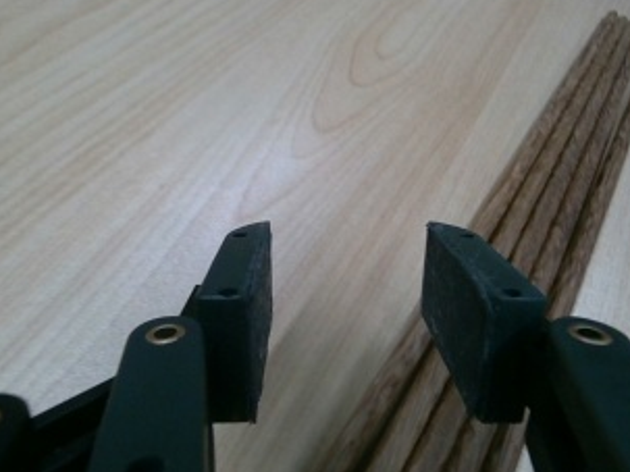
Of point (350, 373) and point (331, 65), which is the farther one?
point (331, 65)

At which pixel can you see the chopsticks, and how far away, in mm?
[572,161], 162 mm

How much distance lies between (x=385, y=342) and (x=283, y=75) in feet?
0.36

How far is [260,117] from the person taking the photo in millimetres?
161

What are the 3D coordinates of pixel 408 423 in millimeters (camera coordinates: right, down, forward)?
(23, 45, 109)

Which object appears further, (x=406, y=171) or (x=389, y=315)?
(x=406, y=171)

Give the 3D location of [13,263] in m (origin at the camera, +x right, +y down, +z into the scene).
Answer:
(-0.083, 0.007, 0.121)

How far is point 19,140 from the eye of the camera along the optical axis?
0.14 m

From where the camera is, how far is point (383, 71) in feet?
0.60

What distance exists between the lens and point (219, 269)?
80mm

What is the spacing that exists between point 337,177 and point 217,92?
5.7cm

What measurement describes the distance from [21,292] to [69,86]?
81mm

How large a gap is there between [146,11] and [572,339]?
195 mm

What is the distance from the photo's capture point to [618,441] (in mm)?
49

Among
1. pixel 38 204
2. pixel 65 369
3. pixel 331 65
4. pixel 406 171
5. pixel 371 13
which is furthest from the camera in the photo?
pixel 371 13

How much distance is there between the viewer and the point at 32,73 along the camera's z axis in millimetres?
159

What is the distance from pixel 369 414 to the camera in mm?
110

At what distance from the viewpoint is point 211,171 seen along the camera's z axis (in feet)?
0.48
